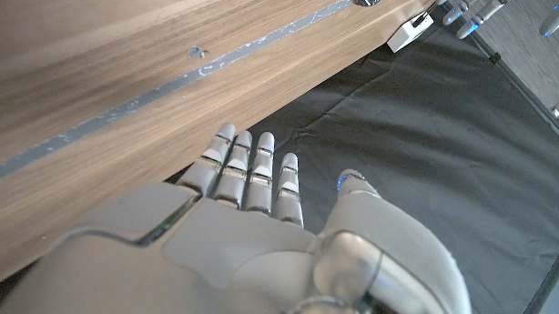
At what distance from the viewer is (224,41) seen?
22.7 cm

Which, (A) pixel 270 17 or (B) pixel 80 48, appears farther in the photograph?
(A) pixel 270 17

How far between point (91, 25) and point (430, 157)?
2.507 ft

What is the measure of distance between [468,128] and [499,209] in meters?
0.249

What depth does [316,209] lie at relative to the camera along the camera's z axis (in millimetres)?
505

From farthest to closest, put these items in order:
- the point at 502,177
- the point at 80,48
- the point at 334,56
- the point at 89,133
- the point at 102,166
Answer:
the point at 502,177
the point at 334,56
the point at 102,166
the point at 89,133
the point at 80,48

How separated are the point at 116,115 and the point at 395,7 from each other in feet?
1.981

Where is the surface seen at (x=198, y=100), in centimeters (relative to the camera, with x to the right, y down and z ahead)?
(-11.2, -7.2, 28.4)

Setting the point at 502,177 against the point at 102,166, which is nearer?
the point at 102,166

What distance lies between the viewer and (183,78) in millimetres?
232

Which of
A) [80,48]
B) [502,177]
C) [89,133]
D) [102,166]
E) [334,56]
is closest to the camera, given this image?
[80,48]

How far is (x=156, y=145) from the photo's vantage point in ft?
0.996

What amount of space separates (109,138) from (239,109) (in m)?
0.203

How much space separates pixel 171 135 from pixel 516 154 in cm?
104.4

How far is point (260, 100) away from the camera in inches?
16.55

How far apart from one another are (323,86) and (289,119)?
163mm

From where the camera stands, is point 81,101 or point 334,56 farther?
point 334,56

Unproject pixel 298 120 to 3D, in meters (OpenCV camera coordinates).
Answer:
(0.053, -0.095, 0.580)

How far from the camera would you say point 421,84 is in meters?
0.687

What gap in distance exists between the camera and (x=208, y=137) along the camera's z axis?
1.315ft

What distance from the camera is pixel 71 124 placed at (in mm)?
190

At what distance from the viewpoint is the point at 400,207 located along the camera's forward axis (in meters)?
0.556

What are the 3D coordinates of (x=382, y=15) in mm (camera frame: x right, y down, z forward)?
(245, -308, 490)
